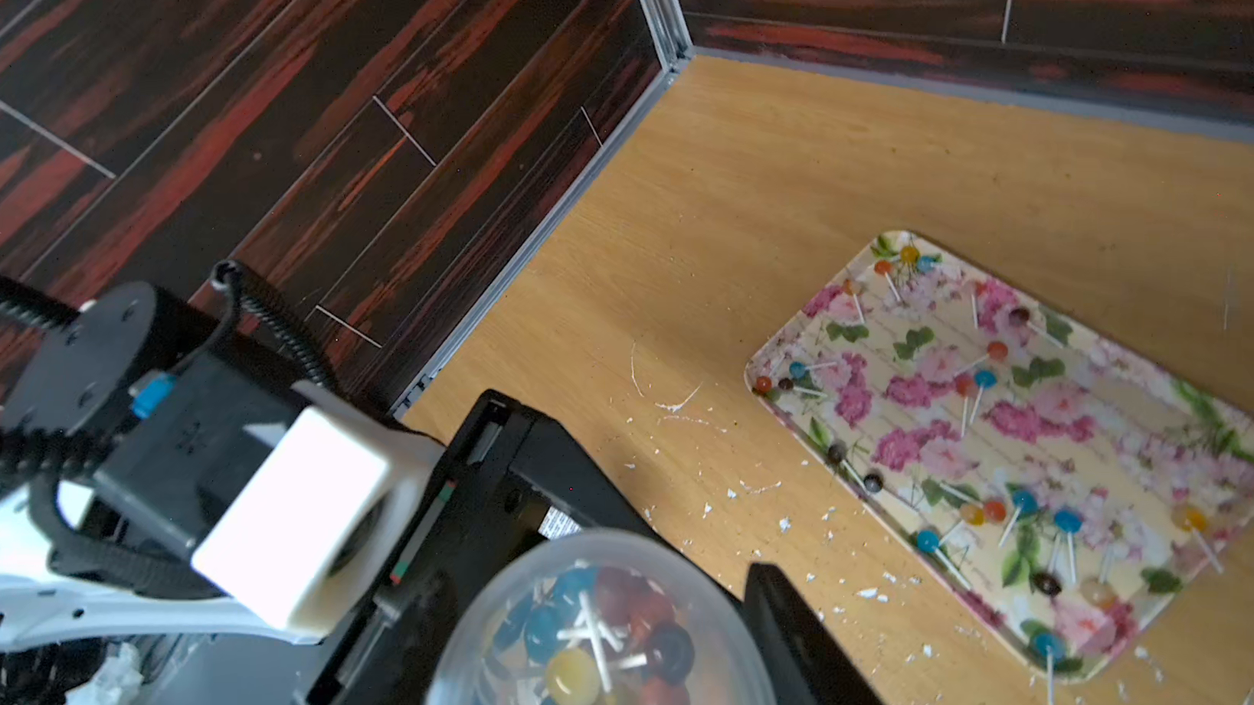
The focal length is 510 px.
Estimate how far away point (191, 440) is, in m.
0.099
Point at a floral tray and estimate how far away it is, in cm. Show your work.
Position in the image: (1198, 422)
Edge pixels: (906, 547), (1106, 337)
Apparent size = sqrt((1106 - 906)**2 + (547 - 337)**2) = 290 px
Actual size ~ 21.7 cm
Distance from the camera = focal length * actual size / apparent size = 510 * 21.7 / 290 = 38.2 cm
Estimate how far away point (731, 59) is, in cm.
76.4
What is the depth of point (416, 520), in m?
0.159
